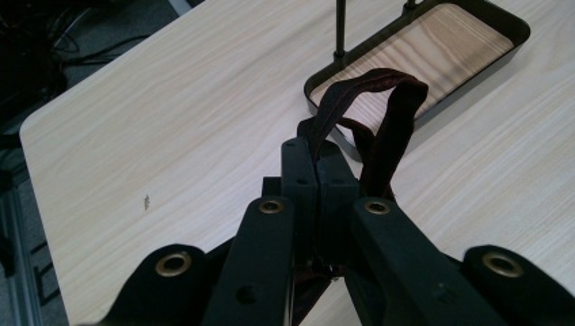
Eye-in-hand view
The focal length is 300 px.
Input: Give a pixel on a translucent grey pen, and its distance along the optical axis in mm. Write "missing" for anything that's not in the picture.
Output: missing
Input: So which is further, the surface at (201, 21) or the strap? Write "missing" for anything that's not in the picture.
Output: The surface at (201, 21) sits farther back.
